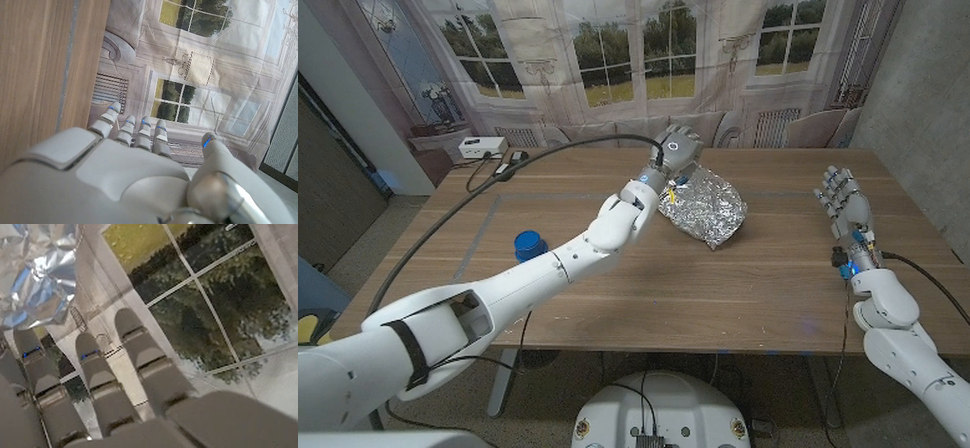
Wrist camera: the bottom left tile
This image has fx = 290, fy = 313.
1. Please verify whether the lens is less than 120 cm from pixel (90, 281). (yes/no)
Yes
